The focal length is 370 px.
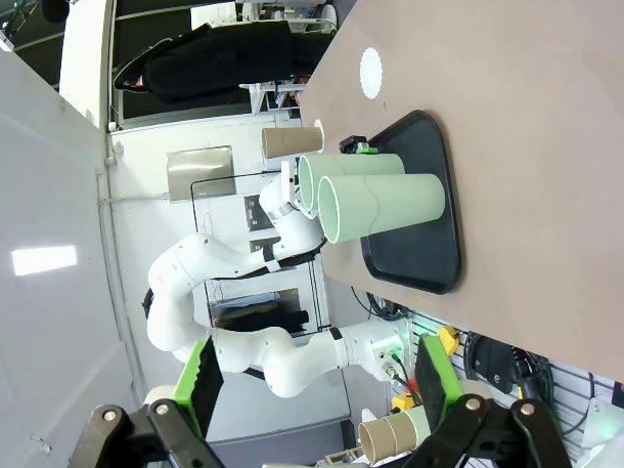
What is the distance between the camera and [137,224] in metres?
3.98

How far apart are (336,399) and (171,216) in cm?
307.4

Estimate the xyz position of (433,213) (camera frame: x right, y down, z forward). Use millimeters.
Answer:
(163, -28, 484)

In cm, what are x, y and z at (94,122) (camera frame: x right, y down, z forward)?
(-241.6, -125.3, 353.5)

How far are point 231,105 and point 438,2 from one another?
4.31 m

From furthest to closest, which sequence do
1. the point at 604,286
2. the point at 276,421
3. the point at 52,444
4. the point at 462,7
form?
the point at 276,421 → the point at 52,444 → the point at 462,7 → the point at 604,286

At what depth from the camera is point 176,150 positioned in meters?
4.10

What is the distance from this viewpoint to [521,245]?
0.36 metres

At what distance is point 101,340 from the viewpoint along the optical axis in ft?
10.46

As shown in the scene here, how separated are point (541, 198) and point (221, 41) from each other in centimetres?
227.3

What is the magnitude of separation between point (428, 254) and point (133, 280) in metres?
4.10

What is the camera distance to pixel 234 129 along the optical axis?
4.24 meters

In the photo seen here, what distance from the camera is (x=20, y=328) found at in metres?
1.85

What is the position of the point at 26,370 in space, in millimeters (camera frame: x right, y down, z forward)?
(-1853, 871, 1784)

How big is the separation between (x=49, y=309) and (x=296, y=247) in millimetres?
2492

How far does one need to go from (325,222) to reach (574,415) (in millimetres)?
482

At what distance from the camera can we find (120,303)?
3.75 m

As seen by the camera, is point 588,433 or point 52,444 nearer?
point 588,433

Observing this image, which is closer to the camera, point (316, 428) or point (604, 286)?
point (604, 286)

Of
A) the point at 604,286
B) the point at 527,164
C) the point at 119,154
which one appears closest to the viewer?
the point at 604,286

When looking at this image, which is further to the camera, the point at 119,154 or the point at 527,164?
the point at 119,154

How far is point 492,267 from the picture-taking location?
0.41m

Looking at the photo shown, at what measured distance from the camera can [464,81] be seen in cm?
39.8
